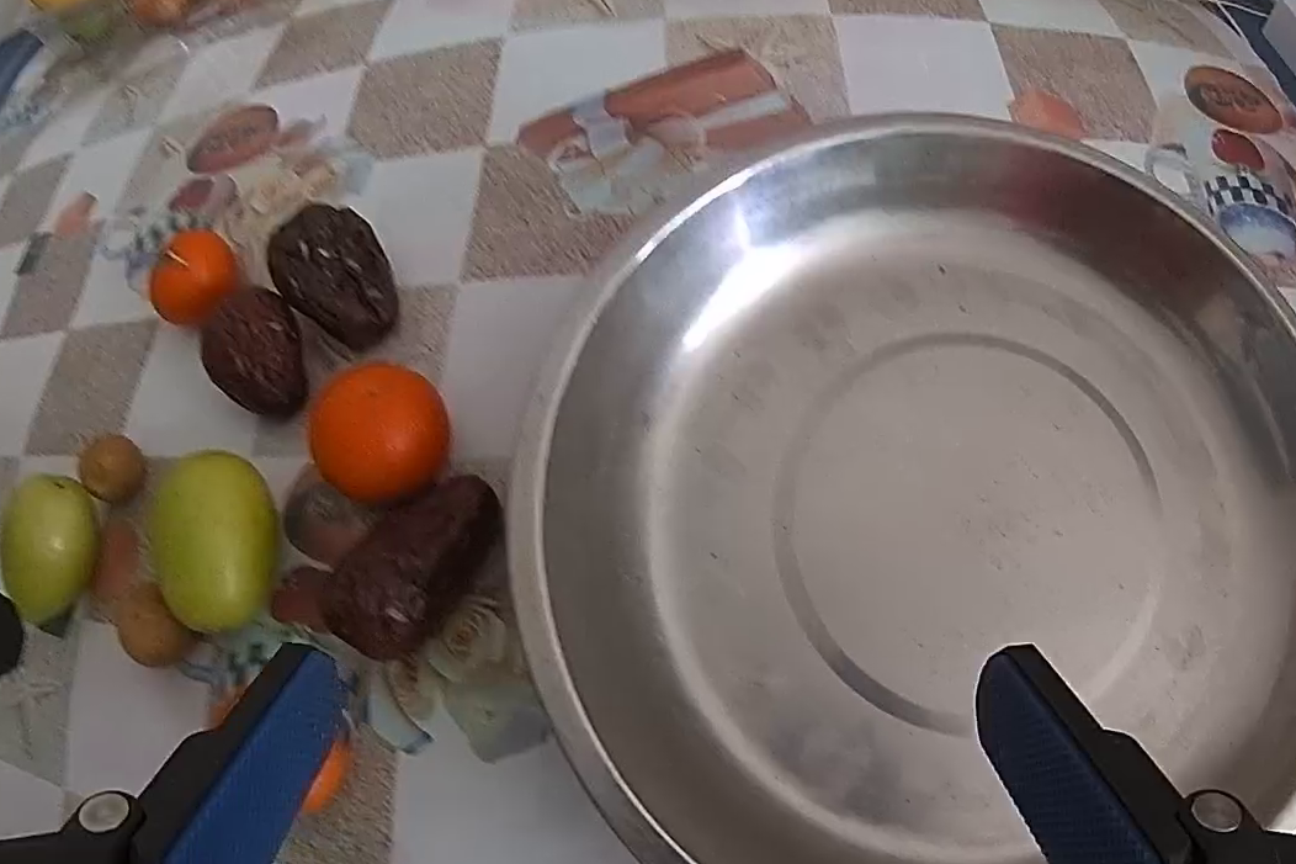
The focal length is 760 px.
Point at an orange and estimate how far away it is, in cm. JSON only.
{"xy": [380, 429], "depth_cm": 18.8}
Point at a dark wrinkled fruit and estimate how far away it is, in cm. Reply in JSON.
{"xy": [324, 256], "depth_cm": 21.8}
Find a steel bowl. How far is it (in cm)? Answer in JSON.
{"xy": [934, 391], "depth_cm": 20.5}
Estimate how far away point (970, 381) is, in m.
0.206
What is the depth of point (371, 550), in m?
0.174
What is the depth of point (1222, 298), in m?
0.182
